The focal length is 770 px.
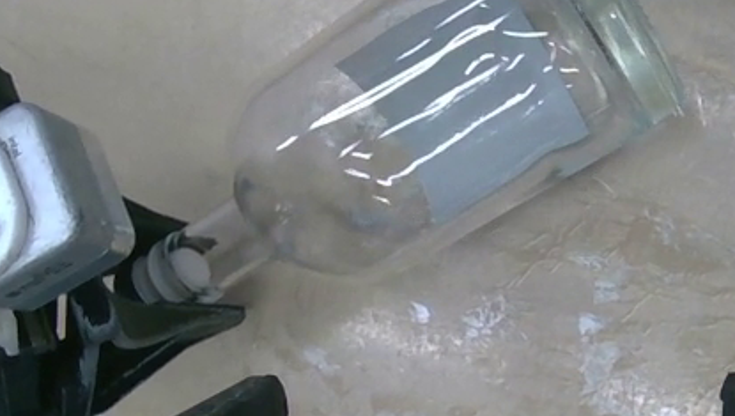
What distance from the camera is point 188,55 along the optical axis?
406 mm

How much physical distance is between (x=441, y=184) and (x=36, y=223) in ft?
0.487

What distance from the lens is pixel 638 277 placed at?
0.999 feet

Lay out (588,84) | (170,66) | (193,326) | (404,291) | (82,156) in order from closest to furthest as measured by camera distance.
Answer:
1. (82,156)
2. (588,84)
3. (193,326)
4. (404,291)
5. (170,66)

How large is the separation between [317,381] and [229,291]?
0.064 m

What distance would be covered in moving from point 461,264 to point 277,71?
0.125m

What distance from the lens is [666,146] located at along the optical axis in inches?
11.81

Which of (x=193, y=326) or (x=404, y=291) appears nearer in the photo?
(x=193, y=326)

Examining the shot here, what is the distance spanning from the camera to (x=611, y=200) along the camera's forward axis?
1.017ft

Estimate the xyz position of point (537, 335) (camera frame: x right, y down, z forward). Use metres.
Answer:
(0.074, 0.055, 0.325)

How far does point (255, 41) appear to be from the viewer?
38.8cm

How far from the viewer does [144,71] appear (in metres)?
0.418

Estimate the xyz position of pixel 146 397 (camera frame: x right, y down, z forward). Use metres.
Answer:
(-0.115, 0.101, 0.421)

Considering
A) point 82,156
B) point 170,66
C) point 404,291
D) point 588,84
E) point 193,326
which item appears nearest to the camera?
point 82,156

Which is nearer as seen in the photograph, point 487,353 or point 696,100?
point 696,100

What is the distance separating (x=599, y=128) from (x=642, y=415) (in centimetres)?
12.1

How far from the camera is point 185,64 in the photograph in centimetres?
40.7

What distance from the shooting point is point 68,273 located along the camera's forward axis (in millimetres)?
233

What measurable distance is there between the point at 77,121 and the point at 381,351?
20.6 centimetres

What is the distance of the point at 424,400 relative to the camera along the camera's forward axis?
349 mm

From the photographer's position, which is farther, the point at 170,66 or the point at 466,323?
the point at 170,66

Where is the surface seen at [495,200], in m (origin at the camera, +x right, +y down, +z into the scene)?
(0.052, -0.003, 0.312)

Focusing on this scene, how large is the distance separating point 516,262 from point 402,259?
0.164 feet
